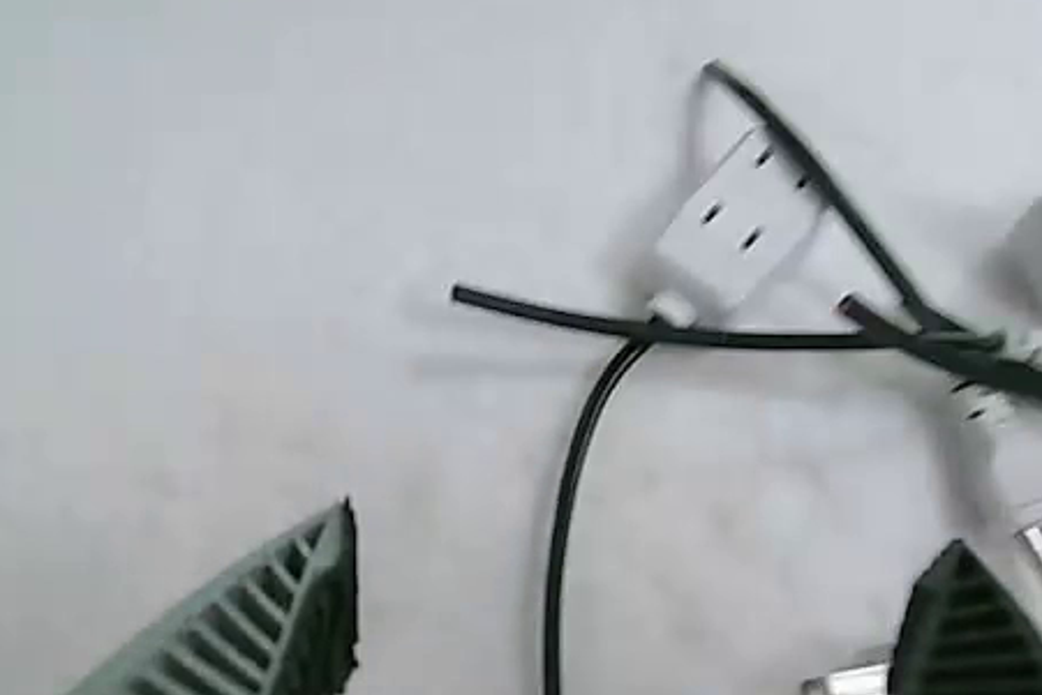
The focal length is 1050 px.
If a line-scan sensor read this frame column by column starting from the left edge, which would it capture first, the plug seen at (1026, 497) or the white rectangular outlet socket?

the white rectangular outlet socket

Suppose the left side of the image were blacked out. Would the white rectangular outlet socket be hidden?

no

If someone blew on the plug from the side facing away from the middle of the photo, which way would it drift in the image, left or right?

left

